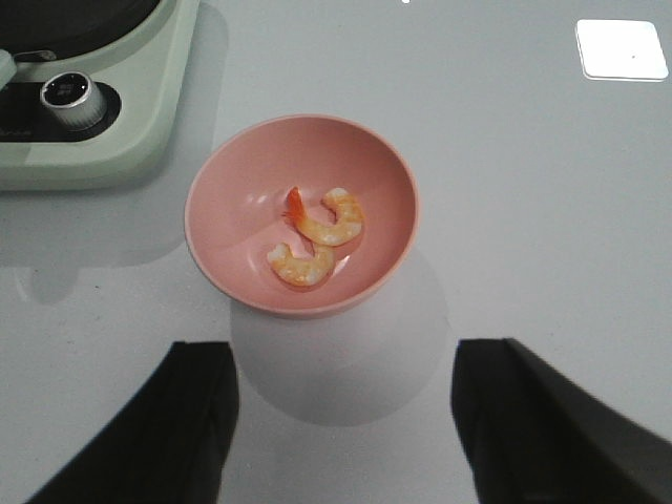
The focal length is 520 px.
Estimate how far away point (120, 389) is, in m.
0.31
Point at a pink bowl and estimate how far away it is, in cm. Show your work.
Pixel: (313, 152)
Endpoints: (199, 173), (404, 255)
Apparent size = √((404 - 199)² + (255 - 173)²) = 221 px
Real size ≈ 13.1 cm
Distance = focal length · real size / apparent size = 520 · 13.1 / 221 = 30.8 cm
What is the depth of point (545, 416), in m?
0.09
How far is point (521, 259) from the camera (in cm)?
34.1
